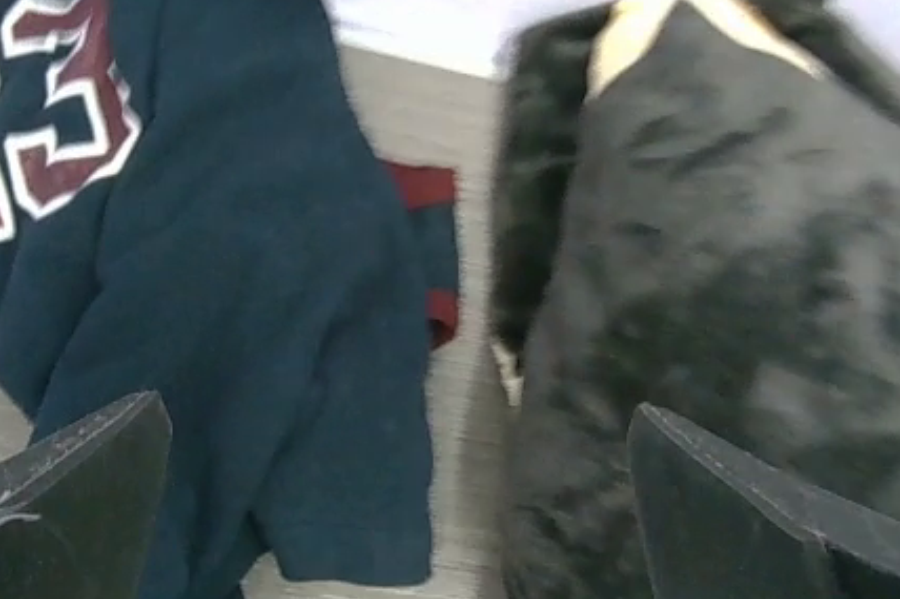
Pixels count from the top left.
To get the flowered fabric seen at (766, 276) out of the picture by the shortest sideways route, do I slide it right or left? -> Right
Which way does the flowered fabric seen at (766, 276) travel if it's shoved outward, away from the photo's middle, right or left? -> Right
